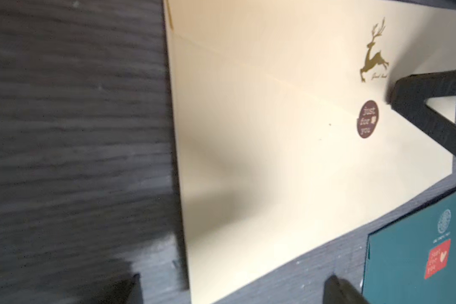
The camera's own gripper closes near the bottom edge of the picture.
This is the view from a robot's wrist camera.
required lateral move for the round sticker at <367, 118>: right
Image up/down needed from the tool axis for the round sticker at <367, 118>: up
depth to the round sticker at <367, 118> (inches): 6
